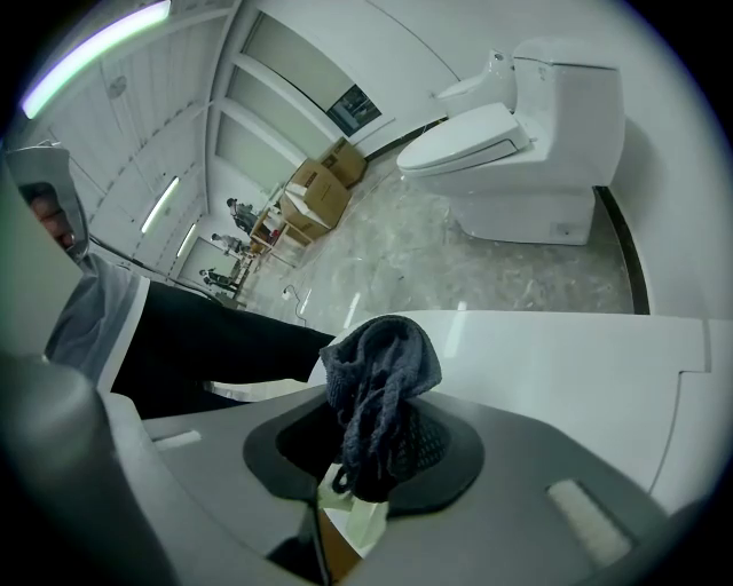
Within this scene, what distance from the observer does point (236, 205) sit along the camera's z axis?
309.7cm

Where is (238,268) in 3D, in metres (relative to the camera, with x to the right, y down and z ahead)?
(-3.208, -0.757, 3.727)

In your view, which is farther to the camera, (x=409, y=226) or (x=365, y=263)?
(x=365, y=263)

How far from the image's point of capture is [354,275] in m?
1.212

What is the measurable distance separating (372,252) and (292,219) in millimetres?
1141

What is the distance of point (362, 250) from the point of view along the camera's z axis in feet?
4.197

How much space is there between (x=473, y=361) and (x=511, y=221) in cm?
67.5

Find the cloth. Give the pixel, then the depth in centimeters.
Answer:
(378, 383), 8.7 centimeters

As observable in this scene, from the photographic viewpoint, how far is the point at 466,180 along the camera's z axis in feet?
1.413

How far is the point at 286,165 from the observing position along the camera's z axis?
8.336 ft

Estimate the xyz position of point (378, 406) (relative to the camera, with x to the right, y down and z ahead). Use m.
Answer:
(0.006, 0.056, 0.080)

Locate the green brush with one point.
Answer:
(356, 519)

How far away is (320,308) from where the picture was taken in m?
1.331

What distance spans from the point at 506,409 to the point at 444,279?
2.305 ft

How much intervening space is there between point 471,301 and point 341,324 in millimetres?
754

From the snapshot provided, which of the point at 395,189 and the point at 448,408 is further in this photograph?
the point at 395,189

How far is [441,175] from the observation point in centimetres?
45.1

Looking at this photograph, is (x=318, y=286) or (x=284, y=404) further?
(x=318, y=286)

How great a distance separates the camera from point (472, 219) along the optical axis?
0.632 metres
